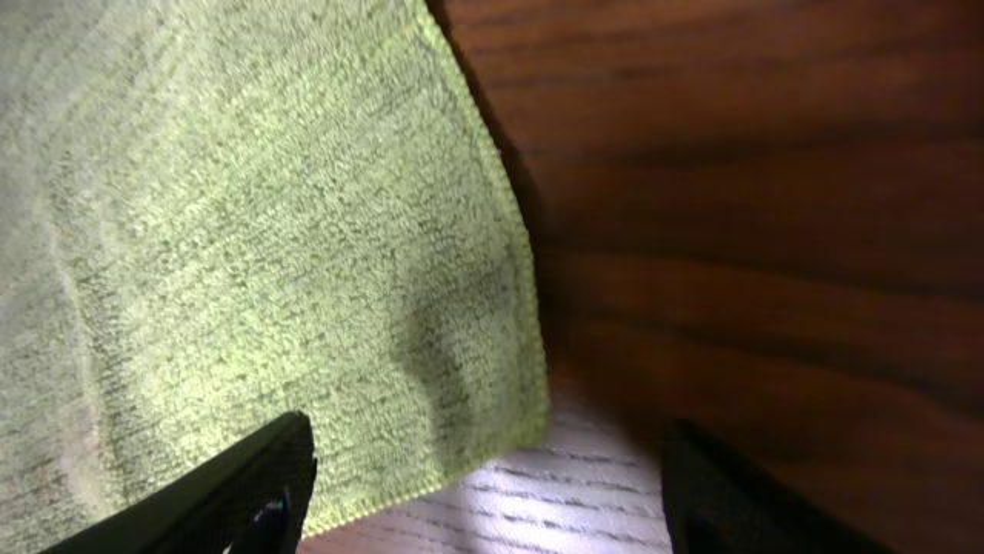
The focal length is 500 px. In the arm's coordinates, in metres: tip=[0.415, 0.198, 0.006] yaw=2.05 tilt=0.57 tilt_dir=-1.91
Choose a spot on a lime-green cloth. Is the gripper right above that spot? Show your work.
Lime-green cloth: pixel (265, 246)
Spot straight below the gripper: (513, 435)
Error right in the picture ≈ -0.071 m
Error up in the picture ≈ 0.041 m
Picture right, in the arm's axes = (cos(yaw), sin(yaw)) = (cos(2.05), sin(2.05)) = (-0.461, 0.887)
Picture up, in the arm's axes = (-sin(yaw), cos(yaw)) = (-0.887, -0.461)
Move = error right * picture right + error up * picture up = -0.071 * (-0.461, 0.887) + 0.041 * (-0.887, -0.461) = (-0.004, -0.082) m
Goal = tip + move = (0.415, 0.198) + (-0.004, -0.082) = (0.411, 0.116) m
Length of the move = sqrt((-0.004)^2 + (-0.082)^2) = 0.082 m
Lined up (within 0.02 m)? 0.082 >= 0.02, so no
